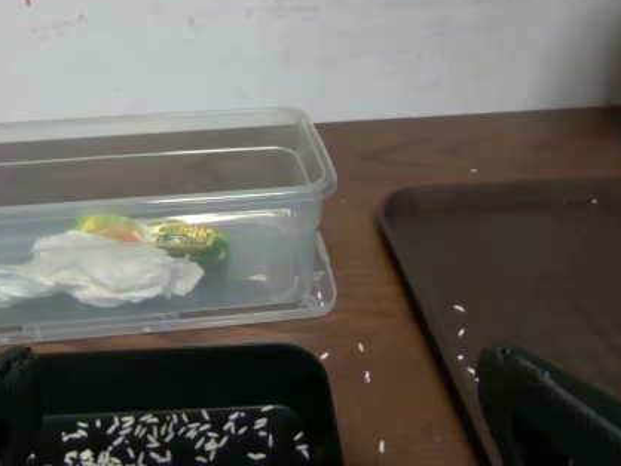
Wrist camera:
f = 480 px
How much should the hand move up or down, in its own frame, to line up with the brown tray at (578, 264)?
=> 5.2 inches down.
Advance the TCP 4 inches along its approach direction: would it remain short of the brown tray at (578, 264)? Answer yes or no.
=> Yes.
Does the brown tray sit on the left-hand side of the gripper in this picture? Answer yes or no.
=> No.
